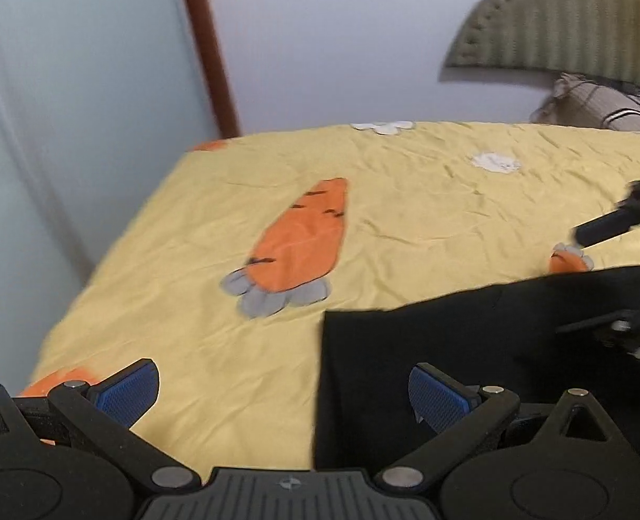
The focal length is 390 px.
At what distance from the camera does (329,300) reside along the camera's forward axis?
1.081 ft

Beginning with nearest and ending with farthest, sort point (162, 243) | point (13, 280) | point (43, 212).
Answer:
point (162, 243) → point (13, 280) → point (43, 212)

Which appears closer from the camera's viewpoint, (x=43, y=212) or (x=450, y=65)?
(x=43, y=212)

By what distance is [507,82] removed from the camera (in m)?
1.10

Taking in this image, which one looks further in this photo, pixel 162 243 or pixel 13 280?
pixel 13 280

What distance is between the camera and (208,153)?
0.63 metres

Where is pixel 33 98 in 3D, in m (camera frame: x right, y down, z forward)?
(-0.492, -0.290, 0.510)

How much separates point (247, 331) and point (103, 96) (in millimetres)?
707

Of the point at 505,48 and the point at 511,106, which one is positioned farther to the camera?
the point at 511,106

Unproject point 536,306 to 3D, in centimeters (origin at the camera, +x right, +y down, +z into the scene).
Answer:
(16.9, 3.4, 27.2)

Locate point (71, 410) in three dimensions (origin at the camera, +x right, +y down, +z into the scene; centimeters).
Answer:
(-5.7, 3.5, 7.3)

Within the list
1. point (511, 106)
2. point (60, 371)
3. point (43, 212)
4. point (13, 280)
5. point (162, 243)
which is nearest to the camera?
point (60, 371)

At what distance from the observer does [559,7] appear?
0.87 metres

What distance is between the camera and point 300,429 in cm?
23.8

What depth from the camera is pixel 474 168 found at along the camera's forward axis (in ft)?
1.61

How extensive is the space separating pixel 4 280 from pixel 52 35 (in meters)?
0.47

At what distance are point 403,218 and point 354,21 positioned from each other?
0.97 m

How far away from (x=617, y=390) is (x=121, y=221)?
882mm

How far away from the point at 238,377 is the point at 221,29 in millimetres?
1250

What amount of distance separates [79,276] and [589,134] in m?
0.98

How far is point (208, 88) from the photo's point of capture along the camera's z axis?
4.007ft

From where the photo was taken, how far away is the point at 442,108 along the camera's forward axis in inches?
47.78

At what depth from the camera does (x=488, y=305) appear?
27.8 cm
